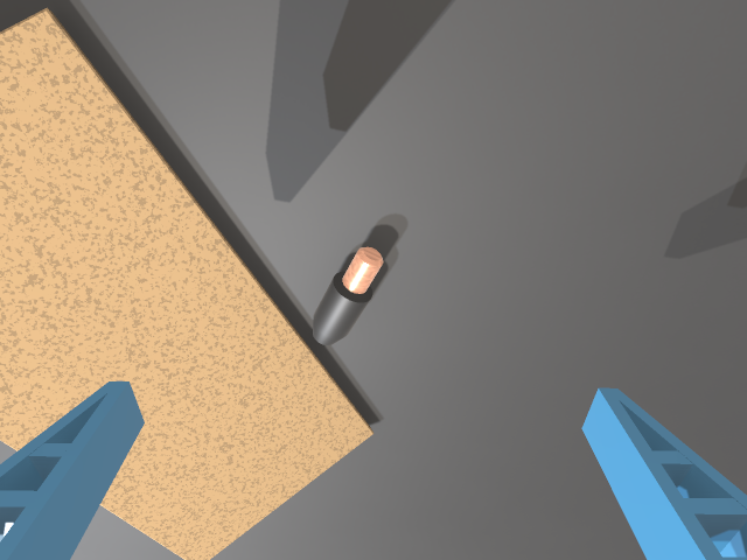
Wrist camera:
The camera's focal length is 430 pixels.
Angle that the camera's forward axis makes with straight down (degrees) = 37
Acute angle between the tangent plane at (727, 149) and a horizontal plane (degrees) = 0
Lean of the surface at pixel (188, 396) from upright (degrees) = 57
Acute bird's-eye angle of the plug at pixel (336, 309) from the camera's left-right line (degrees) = 65
